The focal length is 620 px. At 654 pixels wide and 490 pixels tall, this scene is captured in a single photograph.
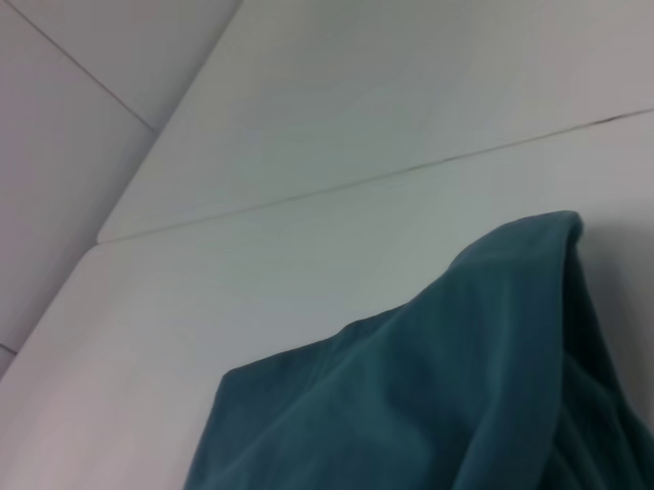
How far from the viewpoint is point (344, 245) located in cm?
46.7

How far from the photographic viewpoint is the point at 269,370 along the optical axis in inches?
16.62

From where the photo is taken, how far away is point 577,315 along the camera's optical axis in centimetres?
29.2

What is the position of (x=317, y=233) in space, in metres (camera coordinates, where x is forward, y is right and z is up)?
(0.504, -0.013, 0.012)

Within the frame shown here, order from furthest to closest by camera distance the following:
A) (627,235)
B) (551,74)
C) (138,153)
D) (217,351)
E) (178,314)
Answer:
(138,153) → (178,314) → (217,351) → (551,74) → (627,235)

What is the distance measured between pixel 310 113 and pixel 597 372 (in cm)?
44.9

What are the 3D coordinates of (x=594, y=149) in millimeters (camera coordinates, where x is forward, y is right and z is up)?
(363, 152, 57)

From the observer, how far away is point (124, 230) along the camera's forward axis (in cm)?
81.6

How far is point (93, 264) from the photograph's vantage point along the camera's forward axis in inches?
32.13

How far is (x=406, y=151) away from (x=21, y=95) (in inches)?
24.55

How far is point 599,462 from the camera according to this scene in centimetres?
24.5

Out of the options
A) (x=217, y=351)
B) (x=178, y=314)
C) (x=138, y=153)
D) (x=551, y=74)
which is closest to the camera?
(x=551, y=74)

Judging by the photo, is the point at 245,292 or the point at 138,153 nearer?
the point at 245,292

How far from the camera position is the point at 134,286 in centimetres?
68.7

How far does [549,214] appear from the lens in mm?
335

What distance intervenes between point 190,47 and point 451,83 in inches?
26.18

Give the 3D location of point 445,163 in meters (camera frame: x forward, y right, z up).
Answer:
(0.448, 0.081, 0.061)

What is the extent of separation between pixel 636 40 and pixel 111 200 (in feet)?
2.507

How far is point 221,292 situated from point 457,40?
30.3cm

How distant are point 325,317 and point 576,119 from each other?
0.207 meters

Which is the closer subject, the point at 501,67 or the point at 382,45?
the point at 501,67

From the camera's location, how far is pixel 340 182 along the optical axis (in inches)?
20.77
